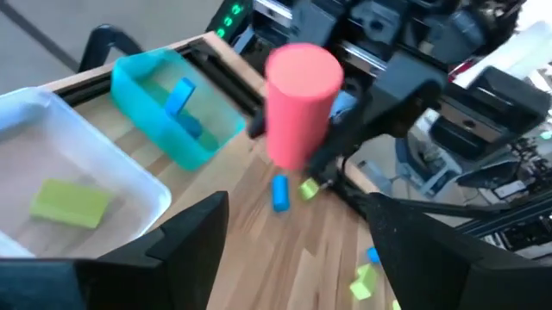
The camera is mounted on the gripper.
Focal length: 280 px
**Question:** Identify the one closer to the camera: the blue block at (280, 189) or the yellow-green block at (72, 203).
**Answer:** yellow-green block

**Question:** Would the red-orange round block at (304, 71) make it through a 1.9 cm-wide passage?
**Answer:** no

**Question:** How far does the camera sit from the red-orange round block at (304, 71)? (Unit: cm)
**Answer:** 12

